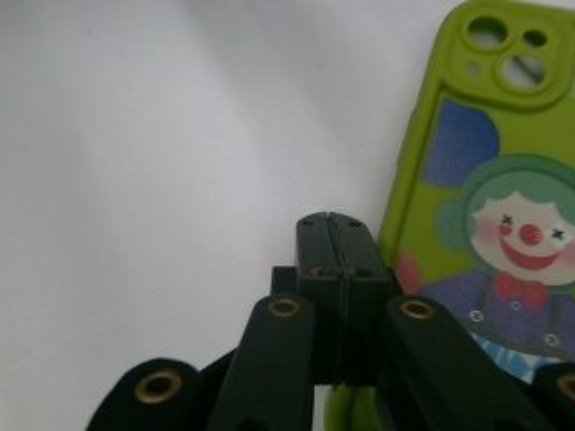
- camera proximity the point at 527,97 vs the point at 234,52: the point at 527,97
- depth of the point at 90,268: 4.9 inches
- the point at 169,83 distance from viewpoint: 5.8 inches
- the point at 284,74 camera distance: 5.6 inches
